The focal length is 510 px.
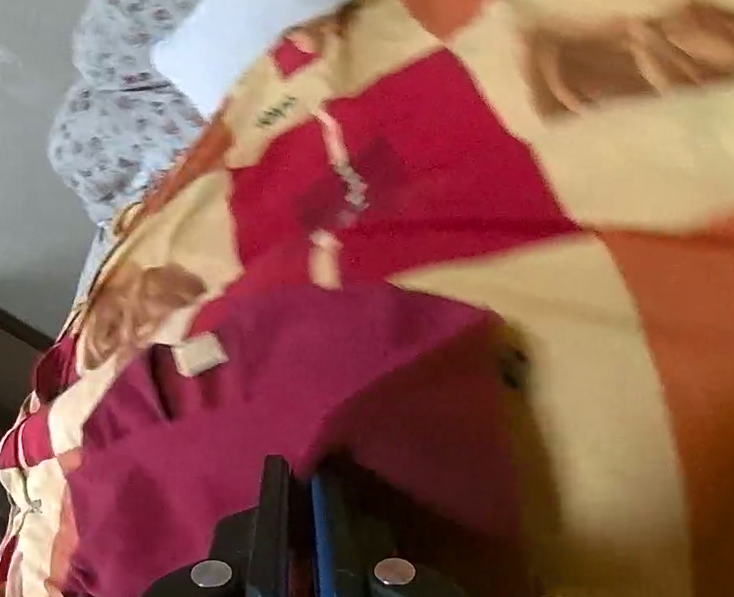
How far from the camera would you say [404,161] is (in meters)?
0.360

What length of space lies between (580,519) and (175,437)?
0.815 ft

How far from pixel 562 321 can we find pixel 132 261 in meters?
0.450

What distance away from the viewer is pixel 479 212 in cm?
24.2

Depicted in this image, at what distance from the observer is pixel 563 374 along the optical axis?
0.195 meters

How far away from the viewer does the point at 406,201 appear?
282mm

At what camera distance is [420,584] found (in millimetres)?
76

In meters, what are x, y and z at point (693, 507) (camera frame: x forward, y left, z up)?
(0.146, -0.122, -0.070)

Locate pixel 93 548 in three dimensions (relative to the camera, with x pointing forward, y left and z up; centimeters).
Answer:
(30.4, 19.7, -18.4)

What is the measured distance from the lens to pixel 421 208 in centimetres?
26.2

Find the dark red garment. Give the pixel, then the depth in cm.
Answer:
[282,366], 26.5 cm

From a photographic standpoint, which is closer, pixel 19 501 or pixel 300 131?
pixel 300 131

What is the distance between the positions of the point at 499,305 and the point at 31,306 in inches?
75.93

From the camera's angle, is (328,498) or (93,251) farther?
(93,251)

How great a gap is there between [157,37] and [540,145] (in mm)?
821

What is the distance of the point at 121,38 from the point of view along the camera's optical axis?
795mm

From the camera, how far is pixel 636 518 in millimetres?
156

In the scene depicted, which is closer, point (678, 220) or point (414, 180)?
point (678, 220)
